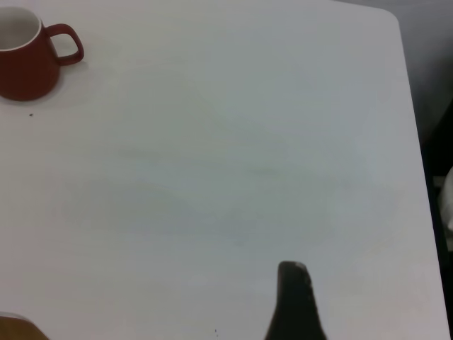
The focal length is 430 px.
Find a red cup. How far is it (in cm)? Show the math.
Position in the image: (25, 63)
Endpoints: (42, 21), (42, 96)
Size in the image = 96 - 21 = 75 px
Actual size: about 9.1 cm
Distance = focal length * actual size / size in the image = 430 * 9.1 / 75 = 52.2 cm
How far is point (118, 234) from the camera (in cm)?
47.3
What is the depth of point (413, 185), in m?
0.54
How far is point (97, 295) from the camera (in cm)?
43.9
